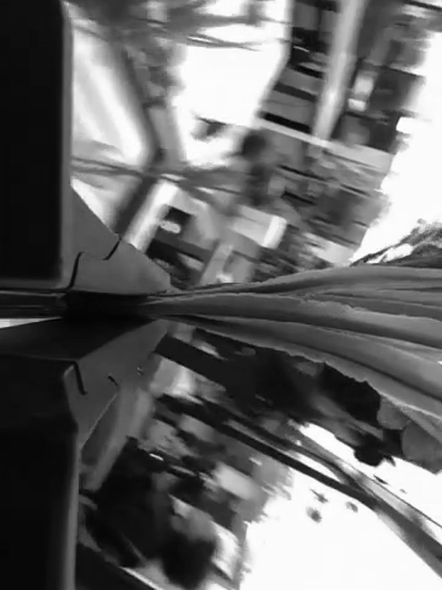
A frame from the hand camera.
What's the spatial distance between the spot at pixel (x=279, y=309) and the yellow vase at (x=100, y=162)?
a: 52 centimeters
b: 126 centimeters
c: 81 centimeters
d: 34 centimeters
a
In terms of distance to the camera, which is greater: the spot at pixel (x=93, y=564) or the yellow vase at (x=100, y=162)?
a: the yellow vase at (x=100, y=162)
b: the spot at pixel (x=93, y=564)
b
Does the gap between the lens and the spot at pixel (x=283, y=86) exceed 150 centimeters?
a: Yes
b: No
a
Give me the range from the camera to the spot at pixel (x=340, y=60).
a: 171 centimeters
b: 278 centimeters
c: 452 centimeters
b
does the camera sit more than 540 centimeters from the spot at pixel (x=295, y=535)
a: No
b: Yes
a
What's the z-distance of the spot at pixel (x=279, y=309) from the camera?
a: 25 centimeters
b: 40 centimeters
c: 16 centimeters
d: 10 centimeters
d
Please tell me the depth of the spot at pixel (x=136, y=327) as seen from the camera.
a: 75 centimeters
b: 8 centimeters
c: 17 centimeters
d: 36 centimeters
b
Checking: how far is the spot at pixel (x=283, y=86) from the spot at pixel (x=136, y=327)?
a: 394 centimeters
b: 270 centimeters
a
